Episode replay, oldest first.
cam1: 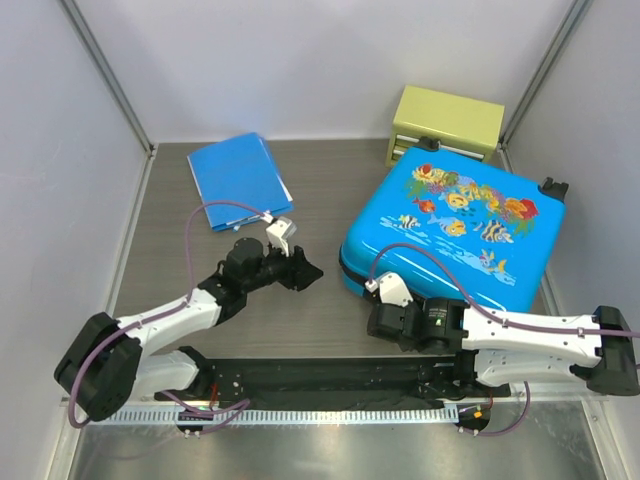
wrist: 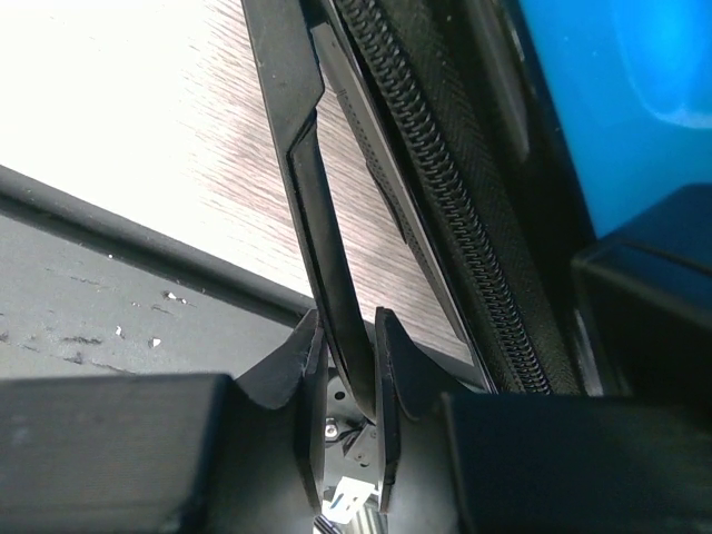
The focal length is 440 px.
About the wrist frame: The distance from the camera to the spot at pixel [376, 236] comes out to 22.2cm.
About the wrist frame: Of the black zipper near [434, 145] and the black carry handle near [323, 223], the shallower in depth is the black zipper.
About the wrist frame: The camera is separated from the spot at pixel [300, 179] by 10.4cm.
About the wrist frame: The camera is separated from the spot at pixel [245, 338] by 23.2cm.
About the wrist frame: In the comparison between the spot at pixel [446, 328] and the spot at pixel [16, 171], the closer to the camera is the spot at pixel [16, 171].
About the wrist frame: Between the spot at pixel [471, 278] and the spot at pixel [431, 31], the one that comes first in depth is the spot at pixel [431, 31].
